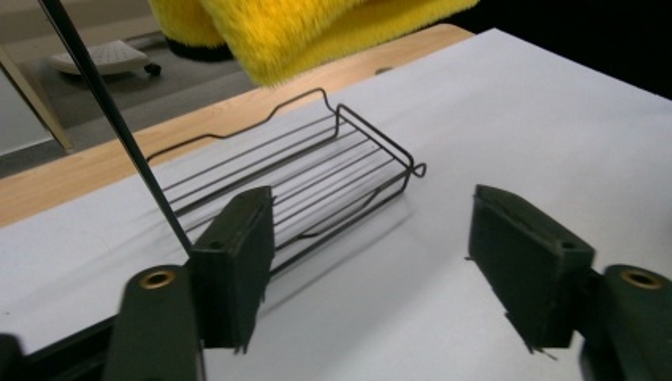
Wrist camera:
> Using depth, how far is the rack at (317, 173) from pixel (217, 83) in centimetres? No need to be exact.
142 cm
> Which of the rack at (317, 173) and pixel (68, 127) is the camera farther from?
pixel (68, 127)
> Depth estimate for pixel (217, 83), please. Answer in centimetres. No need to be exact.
159 cm
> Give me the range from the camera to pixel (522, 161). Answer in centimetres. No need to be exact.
38 cm
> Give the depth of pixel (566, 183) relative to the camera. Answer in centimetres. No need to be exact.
36 cm
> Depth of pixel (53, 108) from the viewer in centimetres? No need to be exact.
138 cm
